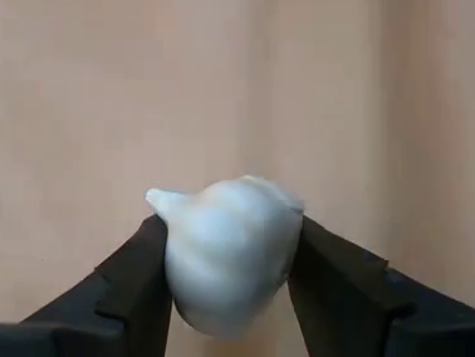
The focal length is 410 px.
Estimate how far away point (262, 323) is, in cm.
14.4
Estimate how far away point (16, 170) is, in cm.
17.1
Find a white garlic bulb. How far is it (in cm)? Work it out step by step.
Pixel: (231, 223)
Edge pixels: (222, 182), (242, 334)
Size in pixels = √((242 - 222)² + (334 - 182)²) = 153 px
Physical size ≈ 3.5 cm
Depth = focal length · physical size / size in pixels = 410 · 3.5 / 153 = 9.4 cm
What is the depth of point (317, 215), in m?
0.15
